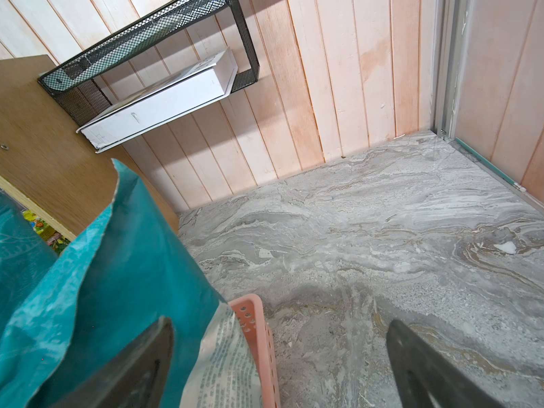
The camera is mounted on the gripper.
Of the two, point column 103, row 217 and point column 318, row 252, the one nearest the camera is point column 103, row 217.
Ranking point column 242, row 206 and point column 450, row 175 by depth, the farther comes out as point column 242, row 206.
How much farther point column 351, row 97 is than point column 237, row 292 from the camera: 98mm.
